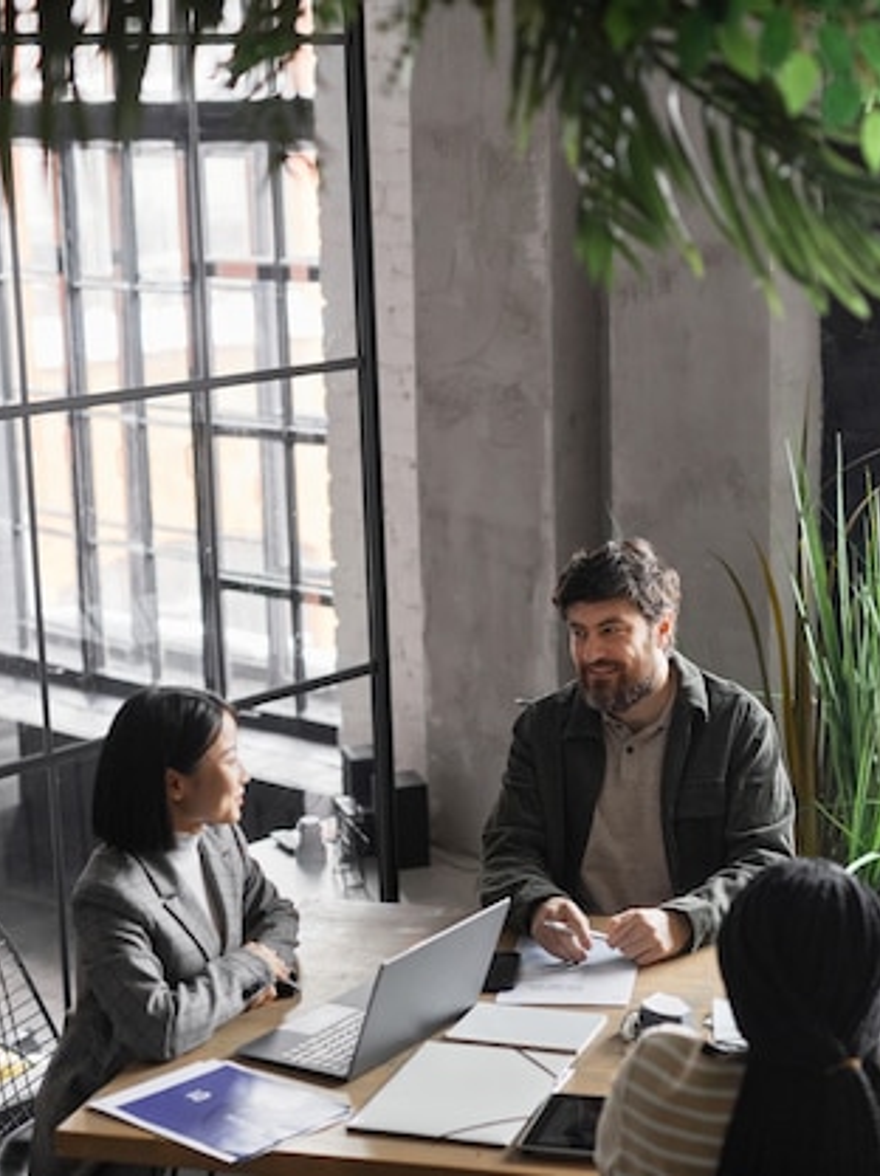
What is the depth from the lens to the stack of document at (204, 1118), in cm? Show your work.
Opposite edges: (88, 1104), (350, 1113)
Real size across the line of sight ≈ 34.5 cm
Size in pixels = √((350 − 88)² + (1113 − 1104)²) = 262 px
Focal length ≈ 2330 px
Distance from the camera = focal length × real size / size in pixels = 2330 × 34.5 / 262 = 306.8 cm
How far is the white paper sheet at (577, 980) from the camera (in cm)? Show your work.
Opposite edges: (496, 995), (632, 994)
Real size across the line of sight ≈ 20.1 cm
Size in pixels = √((632 − 496)² + (995 − 994)²) = 136 px
Distance from the camera = focal length × real size / size in pixels = 2330 × 20.1 / 136 = 344.4 cm
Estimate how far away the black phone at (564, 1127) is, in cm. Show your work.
Opposite edges: (513, 1145), (596, 1145)
Real size across the line of sight ≈ 10.5 cm
Size in pixels = 596 − 513 = 83 px
Distance from the camera = focal length × real size / size in pixels = 2330 × 10.5 / 83 = 294.8 cm
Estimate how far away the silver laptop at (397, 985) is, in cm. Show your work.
Opposite edges: (247, 1061), (508, 904)
Real size across the line of sight ≈ 42.2 cm
Size in pixels = √((508 − 247)² + (1061 − 904)²) = 305 px
Distance from the camera = focal length × real size / size in pixels = 2330 × 42.2 / 305 = 322.4 cm
